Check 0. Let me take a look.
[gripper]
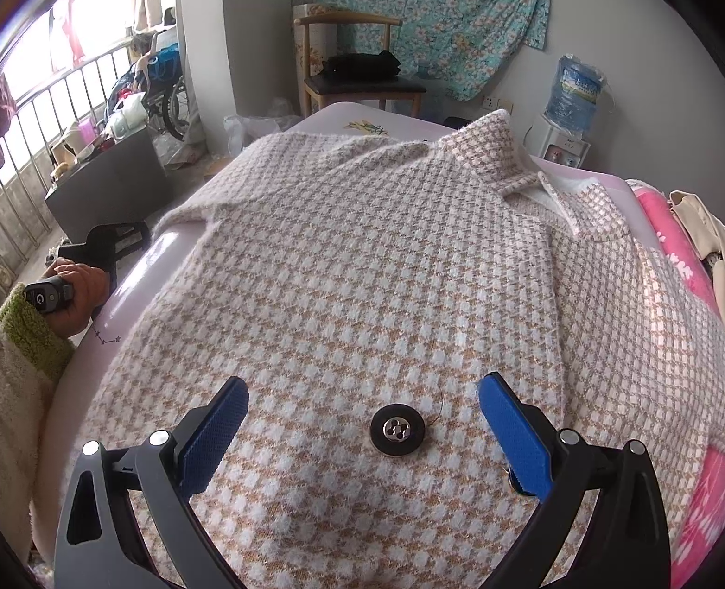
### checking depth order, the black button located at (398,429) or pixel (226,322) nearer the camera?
The black button located at (398,429).

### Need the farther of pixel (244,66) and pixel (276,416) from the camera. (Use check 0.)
Pixel (244,66).

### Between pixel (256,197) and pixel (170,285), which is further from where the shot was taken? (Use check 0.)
Pixel (256,197).

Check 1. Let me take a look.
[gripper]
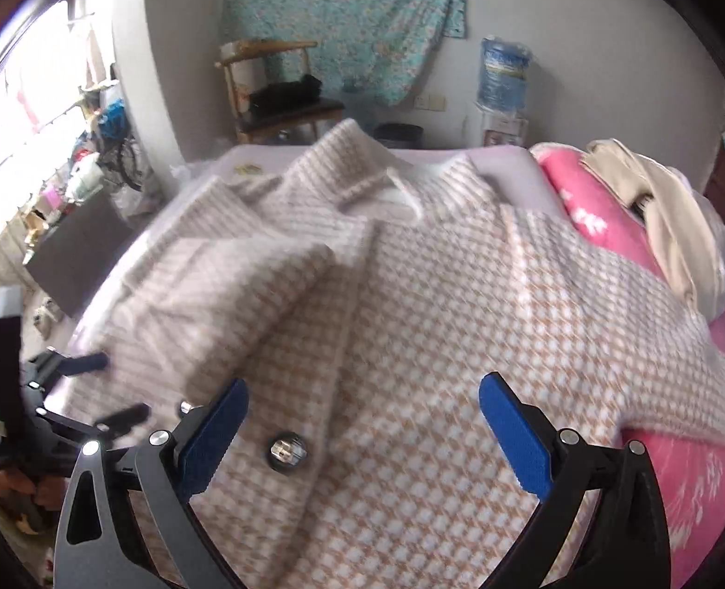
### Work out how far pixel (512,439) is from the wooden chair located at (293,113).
1131 mm.

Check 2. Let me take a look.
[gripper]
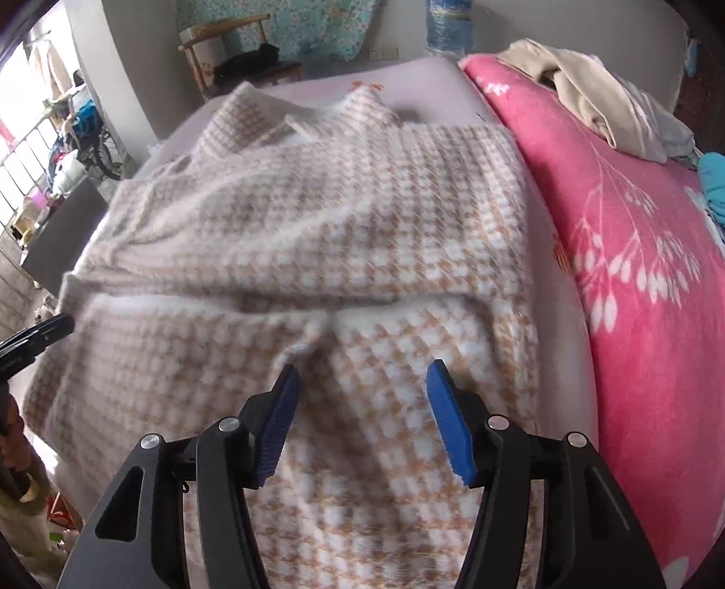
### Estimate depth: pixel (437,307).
131 mm.

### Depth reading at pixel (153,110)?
969 mm.

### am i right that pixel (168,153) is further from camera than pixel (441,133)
Yes.

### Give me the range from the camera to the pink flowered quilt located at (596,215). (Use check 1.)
270 mm.

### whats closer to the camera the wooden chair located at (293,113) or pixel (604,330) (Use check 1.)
Pixel (604,330).

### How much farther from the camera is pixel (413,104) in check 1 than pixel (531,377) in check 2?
1211 mm.

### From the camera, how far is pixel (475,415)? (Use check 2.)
79 mm.

